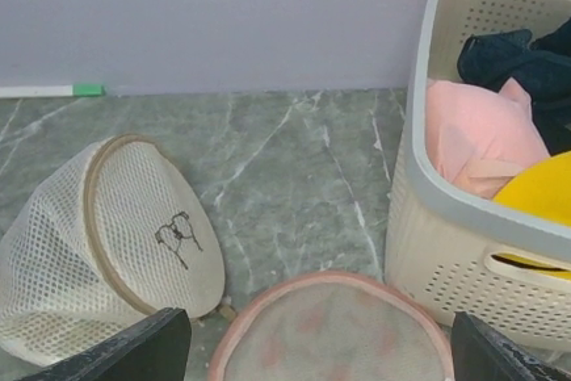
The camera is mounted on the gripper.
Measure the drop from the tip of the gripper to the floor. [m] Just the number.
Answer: 0.334
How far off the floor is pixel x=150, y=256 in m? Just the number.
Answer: 0.093
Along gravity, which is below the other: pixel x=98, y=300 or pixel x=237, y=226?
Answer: pixel x=237, y=226
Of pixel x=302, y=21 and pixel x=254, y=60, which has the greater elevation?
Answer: pixel x=302, y=21
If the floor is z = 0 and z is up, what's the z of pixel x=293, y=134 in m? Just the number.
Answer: 0.000
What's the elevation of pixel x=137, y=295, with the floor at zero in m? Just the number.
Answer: 0.095
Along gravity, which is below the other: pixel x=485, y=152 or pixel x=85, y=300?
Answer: pixel x=85, y=300
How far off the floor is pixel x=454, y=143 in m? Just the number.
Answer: 0.134
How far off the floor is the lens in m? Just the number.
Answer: 0.470
